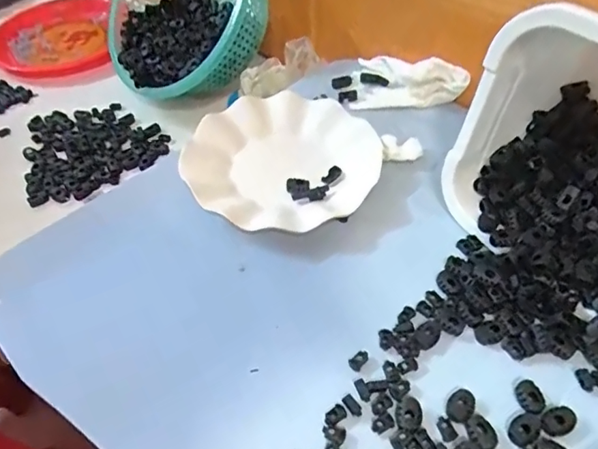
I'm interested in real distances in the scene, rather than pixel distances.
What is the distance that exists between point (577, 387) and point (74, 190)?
550mm

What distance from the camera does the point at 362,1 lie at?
2.324 ft

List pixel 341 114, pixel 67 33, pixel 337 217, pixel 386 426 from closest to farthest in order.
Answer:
1. pixel 386 426
2. pixel 337 217
3. pixel 341 114
4. pixel 67 33

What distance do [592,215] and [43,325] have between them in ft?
1.528

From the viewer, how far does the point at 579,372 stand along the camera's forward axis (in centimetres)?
35.6

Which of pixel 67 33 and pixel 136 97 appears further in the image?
pixel 67 33

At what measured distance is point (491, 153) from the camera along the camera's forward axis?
44.5 centimetres

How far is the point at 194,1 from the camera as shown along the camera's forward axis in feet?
2.300

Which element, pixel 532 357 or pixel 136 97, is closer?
pixel 532 357

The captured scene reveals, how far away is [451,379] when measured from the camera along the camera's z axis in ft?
1.174

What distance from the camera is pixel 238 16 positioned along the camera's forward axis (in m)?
0.572

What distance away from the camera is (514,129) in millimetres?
446

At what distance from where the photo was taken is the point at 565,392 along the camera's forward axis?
1.145 ft

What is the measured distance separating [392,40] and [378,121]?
0.302 metres

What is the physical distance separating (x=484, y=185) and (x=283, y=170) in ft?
0.620

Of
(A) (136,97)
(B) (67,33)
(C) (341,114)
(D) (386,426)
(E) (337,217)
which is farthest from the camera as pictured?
(B) (67,33)

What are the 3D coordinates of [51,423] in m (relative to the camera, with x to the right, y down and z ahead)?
(-0.534, 0.429, 1.085)

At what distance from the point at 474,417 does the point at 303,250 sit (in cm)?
18.4

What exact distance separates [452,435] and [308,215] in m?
0.214

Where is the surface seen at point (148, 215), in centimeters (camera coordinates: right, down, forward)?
(-14.0, -0.9, 46.8)

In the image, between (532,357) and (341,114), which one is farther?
(341,114)

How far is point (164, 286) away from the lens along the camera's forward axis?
460 mm

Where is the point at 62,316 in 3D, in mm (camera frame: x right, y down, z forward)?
(-206, 81, 439)
